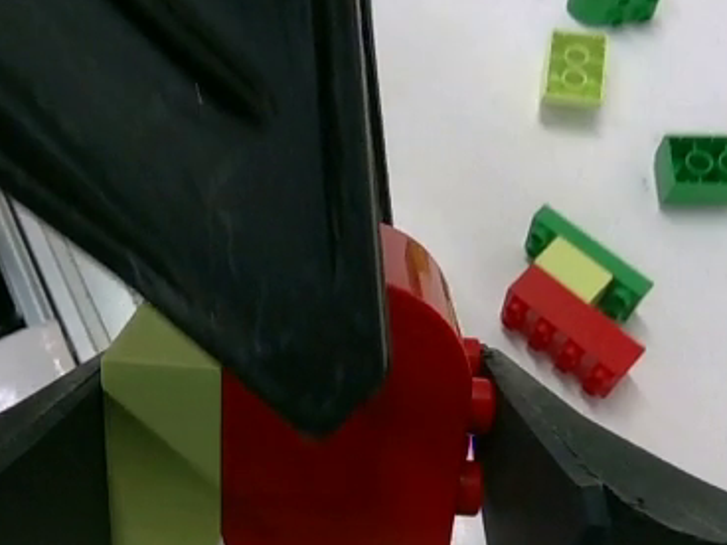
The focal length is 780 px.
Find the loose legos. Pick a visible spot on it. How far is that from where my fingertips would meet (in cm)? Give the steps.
Where the fingertips would meet: at (300, 366), depth ~ 14.9 cm
Loose legos: at (710, 166), depth ~ 38.8 cm
Ahead = object depth - fingertip depth = 38.8 - 14.9 = 23.9 cm
Right of the fingertips ~ 19.6 cm
Down from the fingertips ~ -6.9 cm
Total distance = sqrt(ahead**2 + right**2 + down**2) = sqrt(23.9**2 + 19.6**2 + (-6.9)**2) = 31.7 cm
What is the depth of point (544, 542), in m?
0.09
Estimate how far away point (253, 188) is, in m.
0.08
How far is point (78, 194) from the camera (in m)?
0.08
